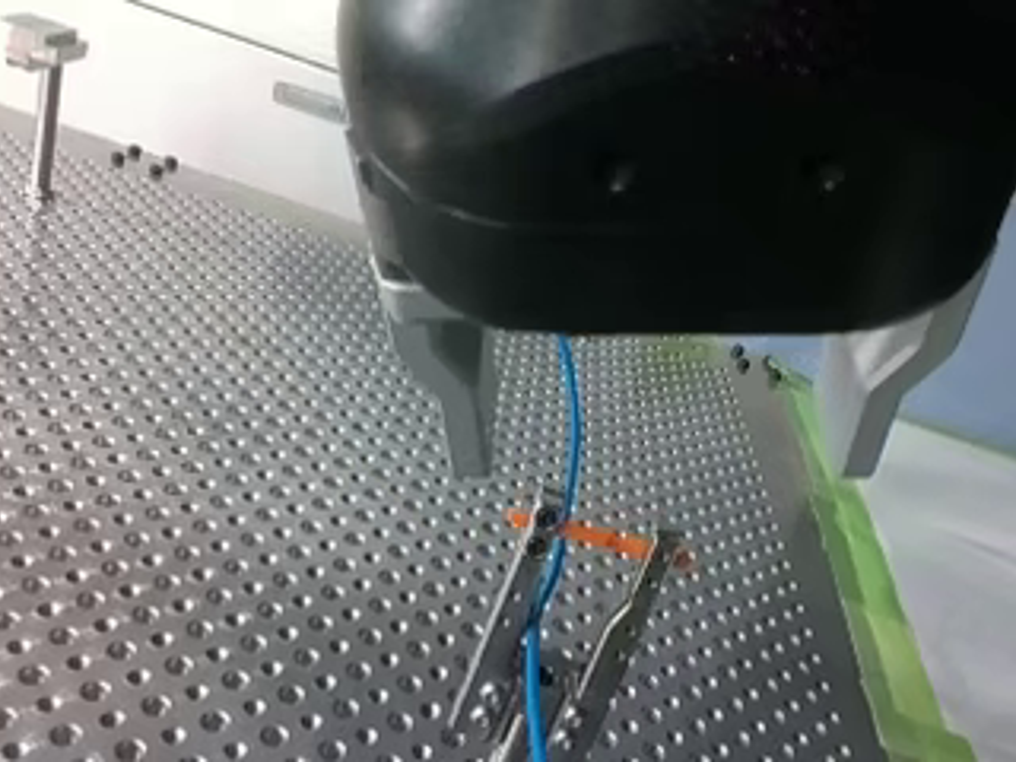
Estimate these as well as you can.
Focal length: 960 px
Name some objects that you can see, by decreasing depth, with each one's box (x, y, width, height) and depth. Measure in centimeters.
- metal post: [29, 67, 35, 136]; 60.6 cm
- metal clamp: [3, 13, 86, 193]; 57.5 cm
- green tape: [787, 378, 188, 384]; 46.0 cm
- orange plastic strip: [508, 508, 184, 64]; 20.1 cm

